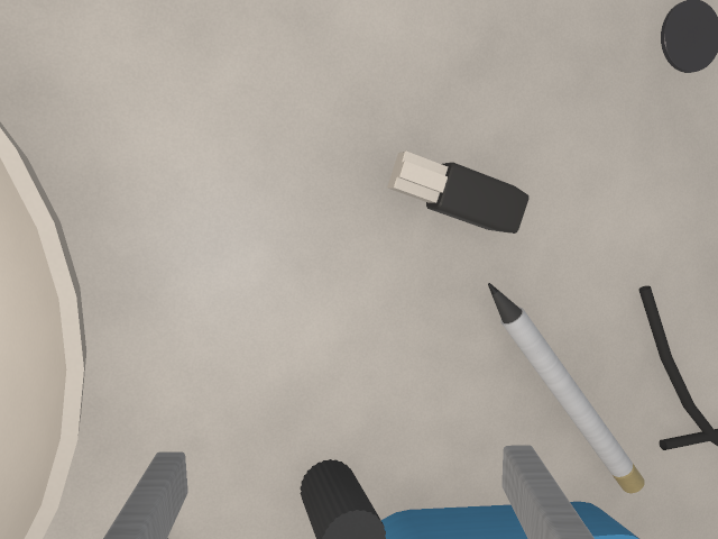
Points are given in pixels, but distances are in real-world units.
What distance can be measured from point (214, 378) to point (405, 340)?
0.063 meters

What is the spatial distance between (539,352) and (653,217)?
0.224ft

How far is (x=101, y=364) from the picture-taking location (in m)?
0.165

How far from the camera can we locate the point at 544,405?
0.688ft

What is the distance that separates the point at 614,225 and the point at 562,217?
22 millimetres

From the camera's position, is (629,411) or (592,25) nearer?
(592,25)

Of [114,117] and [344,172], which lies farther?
[344,172]

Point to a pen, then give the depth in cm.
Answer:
(567, 392), 20.1 cm

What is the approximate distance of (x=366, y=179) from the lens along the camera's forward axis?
0.181 m

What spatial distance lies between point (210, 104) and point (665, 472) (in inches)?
8.56

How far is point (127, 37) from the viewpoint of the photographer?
0.156m

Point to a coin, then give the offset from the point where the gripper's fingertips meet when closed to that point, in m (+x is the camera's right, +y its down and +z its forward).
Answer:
[690, 36], offset (0.121, -0.139, 0.041)

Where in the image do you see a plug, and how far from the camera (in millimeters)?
(460, 192), 178 millimeters

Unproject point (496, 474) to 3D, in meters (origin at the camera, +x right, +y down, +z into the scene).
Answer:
(0.049, 0.074, 0.207)

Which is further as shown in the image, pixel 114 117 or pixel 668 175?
pixel 668 175

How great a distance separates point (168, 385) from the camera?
17.1 centimetres

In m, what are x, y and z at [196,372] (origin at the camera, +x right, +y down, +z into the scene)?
(-0.049, 0.031, 0.173)

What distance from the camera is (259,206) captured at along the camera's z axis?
0.172 metres

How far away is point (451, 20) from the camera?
0.182 m

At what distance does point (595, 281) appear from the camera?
20.9cm

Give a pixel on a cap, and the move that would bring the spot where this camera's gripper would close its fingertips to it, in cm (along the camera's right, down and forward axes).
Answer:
[339, 503], offset (-0.1, 0.9, -0.2)
